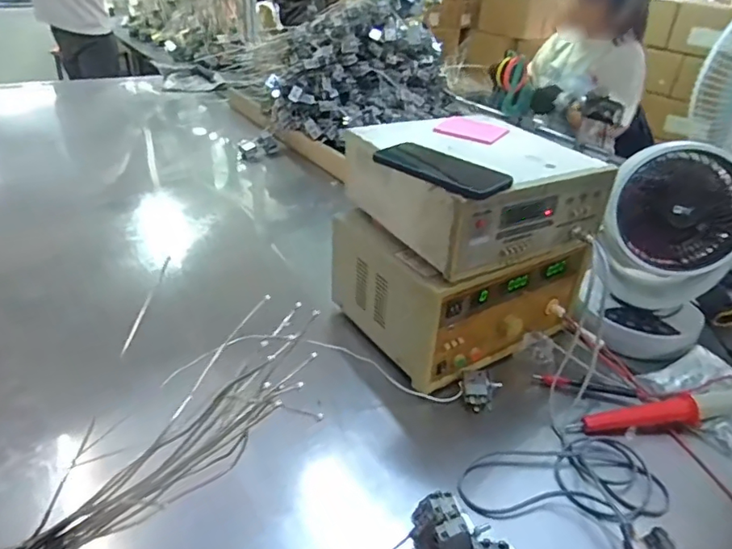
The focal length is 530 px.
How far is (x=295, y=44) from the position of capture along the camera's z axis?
1.470 m

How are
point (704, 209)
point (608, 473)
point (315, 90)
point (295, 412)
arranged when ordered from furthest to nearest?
point (315, 90), point (704, 209), point (295, 412), point (608, 473)

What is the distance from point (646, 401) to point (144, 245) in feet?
8.399

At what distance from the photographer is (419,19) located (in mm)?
1456

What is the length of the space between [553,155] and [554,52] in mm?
1400

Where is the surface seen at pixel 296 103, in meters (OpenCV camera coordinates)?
(-0.185, -0.458, 1.419)

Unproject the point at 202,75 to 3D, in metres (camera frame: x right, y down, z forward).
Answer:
(-0.631, -0.768, 2.054)

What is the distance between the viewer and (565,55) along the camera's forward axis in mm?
1820

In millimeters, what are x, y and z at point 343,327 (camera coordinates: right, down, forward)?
(-36, 86, 858)

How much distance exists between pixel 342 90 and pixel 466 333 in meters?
0.940

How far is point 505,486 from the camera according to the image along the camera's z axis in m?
0.648

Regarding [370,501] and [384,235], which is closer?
[370,501]

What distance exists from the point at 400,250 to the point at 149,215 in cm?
225.9

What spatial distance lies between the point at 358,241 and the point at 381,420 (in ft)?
0.831

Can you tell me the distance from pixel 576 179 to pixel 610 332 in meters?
0.291

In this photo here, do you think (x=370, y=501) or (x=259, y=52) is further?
(x=259, y=52)

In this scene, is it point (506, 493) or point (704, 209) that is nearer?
point (506, 493)

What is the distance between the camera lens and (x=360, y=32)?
1.382m

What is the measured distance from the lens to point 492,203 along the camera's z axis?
61.1 centimetres

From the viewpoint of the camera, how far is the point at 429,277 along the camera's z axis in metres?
0.652

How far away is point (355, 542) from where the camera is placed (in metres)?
0.659

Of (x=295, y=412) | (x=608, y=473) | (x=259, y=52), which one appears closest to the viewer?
(x=608, y=473)

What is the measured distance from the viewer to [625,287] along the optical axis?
0.835 metres
